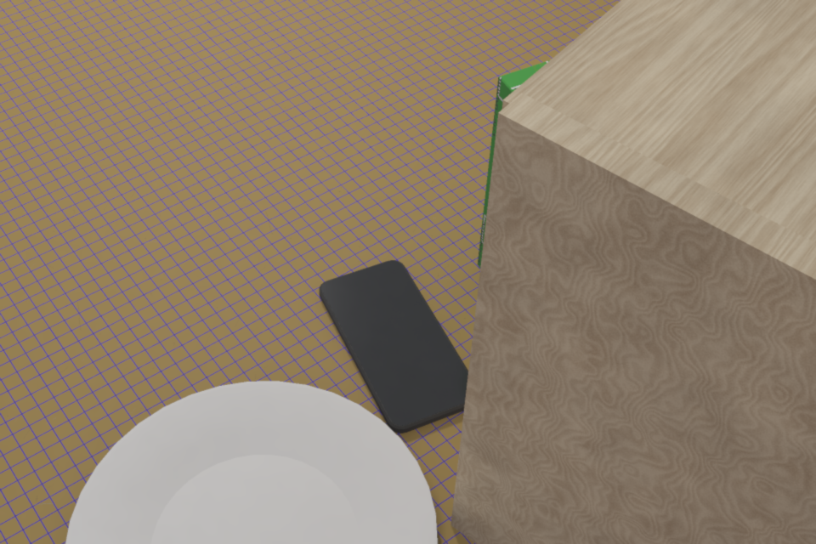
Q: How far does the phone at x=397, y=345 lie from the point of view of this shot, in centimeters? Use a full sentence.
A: The estimated depth of the phone at x=397, y=345 from the camera is 77.6 cm.
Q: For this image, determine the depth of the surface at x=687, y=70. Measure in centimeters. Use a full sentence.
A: The z-distance from the camera to the surface at x=687, y=70 is 45.5 cm.
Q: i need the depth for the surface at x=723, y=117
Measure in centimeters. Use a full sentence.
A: The distance between the camera and the surface at x=723, y=117 comes out to 43.5 cm.
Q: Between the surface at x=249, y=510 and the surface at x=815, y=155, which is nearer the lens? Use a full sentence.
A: Comparing how far the surface at x=815, y=155 and the surface at x=249, y=510 are from the camera, the nearer is the surface at x=815, y=155.
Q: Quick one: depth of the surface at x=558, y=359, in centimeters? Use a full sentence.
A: The estimated depth of the surface at x=558, y=359 from the camera is 50.7 cm.
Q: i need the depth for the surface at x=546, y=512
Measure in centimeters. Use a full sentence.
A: The camera depth at the surface at x=546, y=512 is 60.1 cm.
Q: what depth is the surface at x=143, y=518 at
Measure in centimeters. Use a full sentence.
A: The surface at x=143, y=518 has a depth from the camera of 68.2 cm.
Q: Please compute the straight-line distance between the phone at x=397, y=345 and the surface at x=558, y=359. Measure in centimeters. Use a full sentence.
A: Measured point to point, the phone at x=397, y=345 and the surface at x=558, y=359 are 28.0 cm apart.
